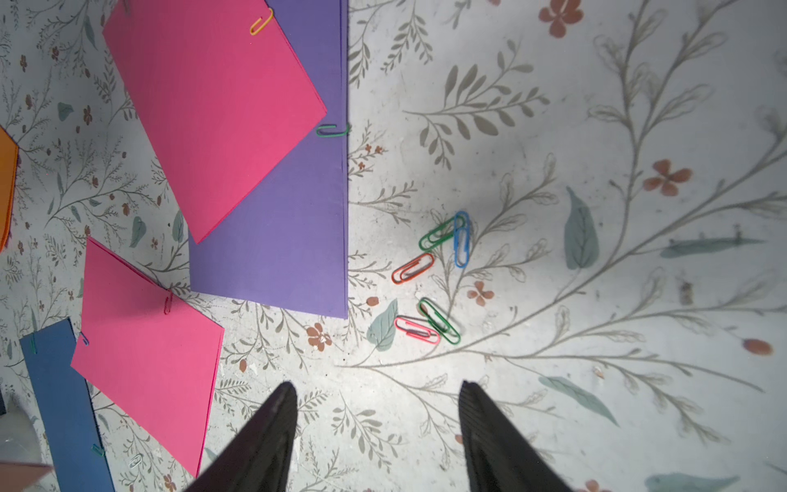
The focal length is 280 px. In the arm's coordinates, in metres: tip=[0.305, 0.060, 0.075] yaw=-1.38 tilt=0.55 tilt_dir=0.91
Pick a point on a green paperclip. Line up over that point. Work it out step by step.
Green paperclip: pixel (332, 129)
Going straight down, the gripper lands at: (427, 330)
Offset right in the image ~ -0.059 m
Offset up in the image ~ 0.109 m
Image right, in the arm's axes = (cos(yaw), sin(yaw)) = (cos(-1.38), sin(-1.38)) = (0.190, -0.982)
Image up, in the arm's axes = (-sin(yaw), cos(yaw)) = (0.982, 0.190)
Move = offset right * image right + offset up * image up = -0.059 * (0.190, -0.982) + 0.109 * (0.982, 0.190) = (0.096, 0.079) m
New position = tip + move = (0.305, 0.060) + (0.096, 0.079) = (0.401, 0.139) m
Distance to move = sqrt(0.096**2 + 0.079**2) = 0.124 m
Lined up before moving (within 0.02 m)? 0.124 >= 0.02, so no
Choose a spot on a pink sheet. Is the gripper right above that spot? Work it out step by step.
Pink sheet: pixel (204, 107)
Going straight down, the gripper lands at: (427, 330)
Offset right in the image ~ -0.170 m
Offset up in the image ~ 0.137 m
Image right, in the arm's axes = (cos(yaw), sin(yaw)) = (cos(-1.38), sin(-1.38)) = (0.190, -0.982)
Image up, in the arm's axes = (-sin(yaw), cos(yaw)) = (0.982, 0.190)
Move = offset right * image right + offset up * image up = -0.170 * (0.190, -0.982) + 0.137 * (0.982, 0.190) = (0.102, 0.193) m
New position = tip + move = (0.305, 0.060) + (0.102, 0.193) = (0.407, 0.253) m
Distance to move = sqrt(0.102**2 + 0.193**2) = 0.218 m
Lined up (within 0.02 m)? 0.218 >= 0.02, so no
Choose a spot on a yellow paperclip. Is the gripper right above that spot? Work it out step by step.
Yellow paperclip: pixel (264, 23)
Going straight down, the gripper lands at: (427, 330)
Offset right in the image ~ -0.108 m
Offset up in the image ~ 0.177 m
Image right, in the arm's axes = (cos(yaw), sin(yaw)) = (cos(-1.38), sin(-1.38)) = (0.190, -0.982)
Image up, in the arm's axes = (-sin(yaw), cos(yaw)) = (0.982, 0.190)
Move = offset right * image right + offset up * image up = -0.108 * (0.190, -0.982) + 0.177 * (0.982, 0.190) = (0.153, 0.140) m
New position = tip + move = (0.305, 0.060) + (0.153, 0.140) = (0.458, 0.200) m
Distance to move = sqrt(0.153**2 + 0.140**2) = 0.207 m
Lined up (within 0.02 m)? 0.207 >= 0.02, so no
